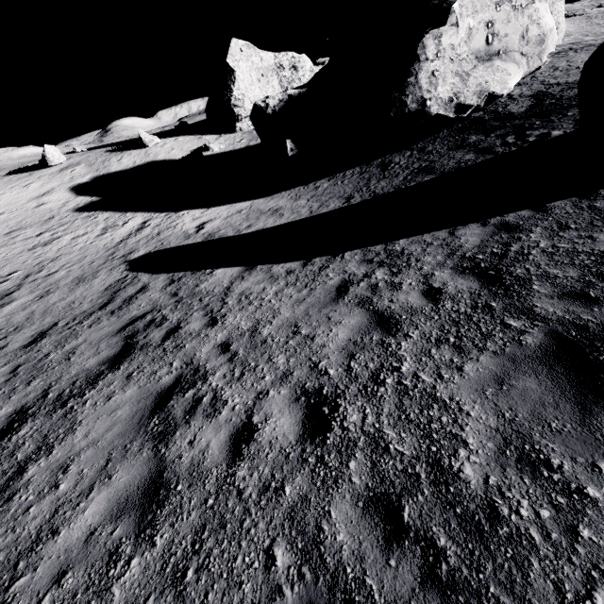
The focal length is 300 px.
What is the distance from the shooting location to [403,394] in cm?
382

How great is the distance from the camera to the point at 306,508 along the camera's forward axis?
296cm

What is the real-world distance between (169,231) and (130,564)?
1576 cm

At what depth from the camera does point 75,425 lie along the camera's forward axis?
510cm

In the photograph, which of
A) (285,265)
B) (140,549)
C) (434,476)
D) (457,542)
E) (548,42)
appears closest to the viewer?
(457,542)

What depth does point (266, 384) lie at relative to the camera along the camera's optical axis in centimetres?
473

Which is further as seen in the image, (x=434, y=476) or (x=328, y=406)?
(x=328, y=406)

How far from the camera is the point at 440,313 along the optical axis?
5.05 metres

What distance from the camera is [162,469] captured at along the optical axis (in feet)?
12.7

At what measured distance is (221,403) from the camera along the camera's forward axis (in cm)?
465

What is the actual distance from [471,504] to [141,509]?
11.4 feet

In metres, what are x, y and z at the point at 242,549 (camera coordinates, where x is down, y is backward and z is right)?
(2.31, -2.81, -0.56)

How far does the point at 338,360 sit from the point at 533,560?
296 centimetres

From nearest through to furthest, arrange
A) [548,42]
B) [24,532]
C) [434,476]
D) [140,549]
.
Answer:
[434,476] < [140,549] < [24,532] < [548,42]

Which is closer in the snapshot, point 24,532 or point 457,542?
point 457,542

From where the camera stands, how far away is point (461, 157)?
41.3 ft

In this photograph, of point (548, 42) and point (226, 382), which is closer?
point (226, 382)

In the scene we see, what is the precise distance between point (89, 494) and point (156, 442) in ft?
2.94

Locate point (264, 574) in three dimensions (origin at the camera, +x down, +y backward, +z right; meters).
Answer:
(2.33, -2.59, -0.32)

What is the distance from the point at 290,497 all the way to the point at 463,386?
2369 millimetres

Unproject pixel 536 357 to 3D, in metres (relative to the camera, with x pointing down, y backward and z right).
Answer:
(0.68, -3.70, 2.87)

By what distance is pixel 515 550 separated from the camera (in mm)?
2246

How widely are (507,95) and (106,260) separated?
80.4ft
